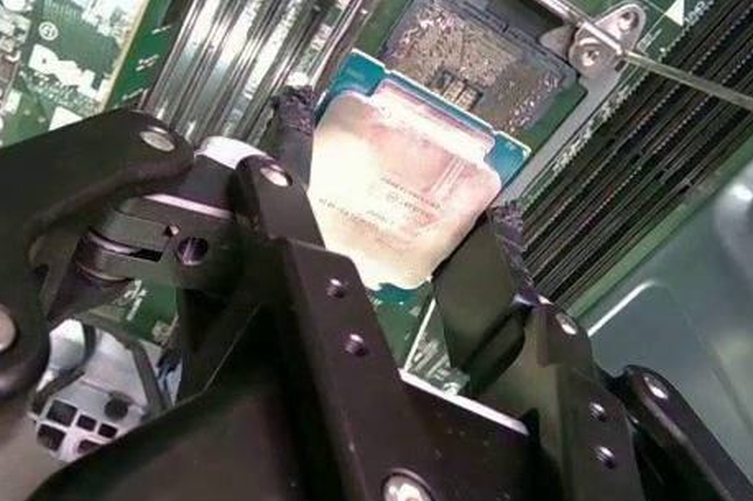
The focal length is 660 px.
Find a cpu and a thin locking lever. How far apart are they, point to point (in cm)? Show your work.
Cpu: pixel (413, 194), depth ≈ 14.4 cm
Thin locking lever: pixel (717, 92), depth ≈ 14.2 cm
Gap across the image ≈ 7.1 cm
Depth gap = 14.4 − 14.2 = 0.2 cm
Total distance = √(gap across the image² + depth gap²) = √(7.1² + 0.2²) = 7.1 cm
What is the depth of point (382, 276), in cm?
15.8
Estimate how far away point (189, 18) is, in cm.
17.9
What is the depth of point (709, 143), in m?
0.19
